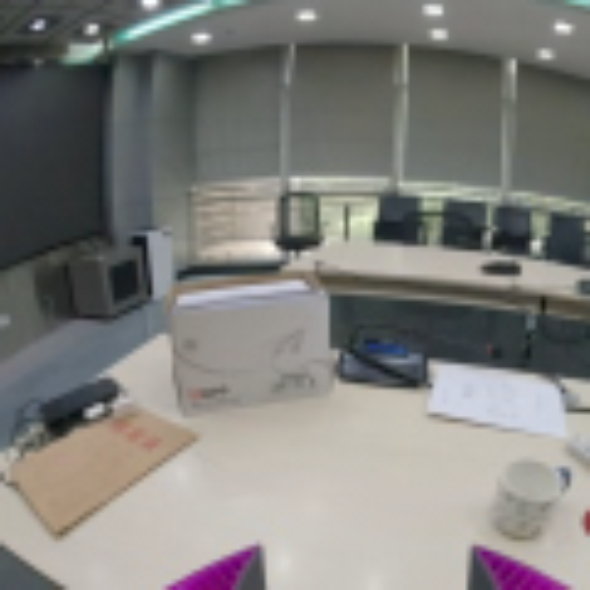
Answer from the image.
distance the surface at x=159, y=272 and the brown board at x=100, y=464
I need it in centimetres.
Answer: About 384.9 centimetres.
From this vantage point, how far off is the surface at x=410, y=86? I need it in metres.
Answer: About 4.829 metres.
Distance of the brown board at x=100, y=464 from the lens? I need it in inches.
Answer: About 27.1 inches.
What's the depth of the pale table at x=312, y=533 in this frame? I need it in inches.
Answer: About 20.7 inches.
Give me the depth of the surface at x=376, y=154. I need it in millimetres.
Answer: About 5143 millimetres.
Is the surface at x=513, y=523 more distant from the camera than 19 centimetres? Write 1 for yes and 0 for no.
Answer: 1
